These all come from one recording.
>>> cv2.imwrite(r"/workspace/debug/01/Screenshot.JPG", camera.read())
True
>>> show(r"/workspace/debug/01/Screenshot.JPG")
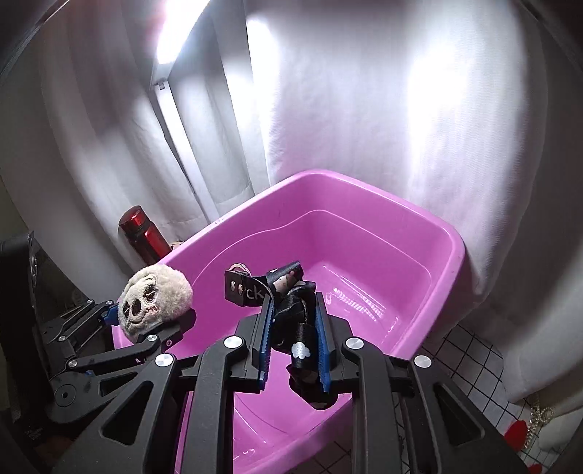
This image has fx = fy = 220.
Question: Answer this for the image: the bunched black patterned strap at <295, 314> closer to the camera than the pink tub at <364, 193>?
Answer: yes

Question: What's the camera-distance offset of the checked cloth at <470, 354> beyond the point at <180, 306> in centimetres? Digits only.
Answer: 11

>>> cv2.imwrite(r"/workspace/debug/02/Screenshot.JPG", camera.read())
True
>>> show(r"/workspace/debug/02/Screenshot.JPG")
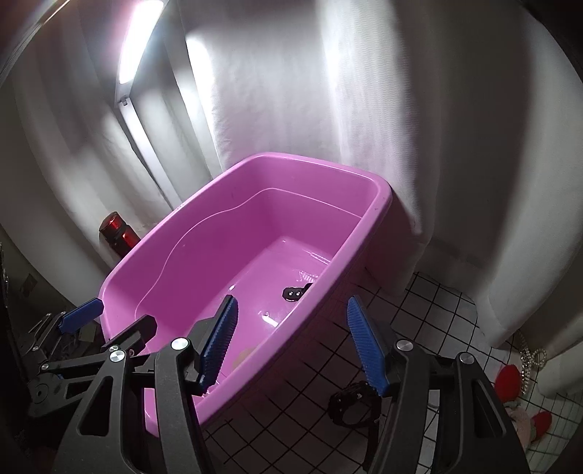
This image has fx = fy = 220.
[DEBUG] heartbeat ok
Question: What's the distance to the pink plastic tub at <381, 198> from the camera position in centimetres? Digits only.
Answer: 22

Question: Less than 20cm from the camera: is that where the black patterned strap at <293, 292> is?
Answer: no

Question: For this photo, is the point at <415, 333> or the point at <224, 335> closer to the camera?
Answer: point at <224, 335>

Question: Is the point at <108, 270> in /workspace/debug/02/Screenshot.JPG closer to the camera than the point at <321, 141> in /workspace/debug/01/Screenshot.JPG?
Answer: no

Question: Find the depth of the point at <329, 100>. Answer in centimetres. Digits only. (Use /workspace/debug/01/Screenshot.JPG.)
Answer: 24

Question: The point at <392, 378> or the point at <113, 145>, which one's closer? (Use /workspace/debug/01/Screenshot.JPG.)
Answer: point at <392, 378>

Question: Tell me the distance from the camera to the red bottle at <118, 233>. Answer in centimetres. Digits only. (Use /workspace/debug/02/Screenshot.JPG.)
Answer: 39

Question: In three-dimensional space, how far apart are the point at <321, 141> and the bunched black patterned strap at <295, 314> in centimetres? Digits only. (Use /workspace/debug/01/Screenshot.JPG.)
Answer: 26

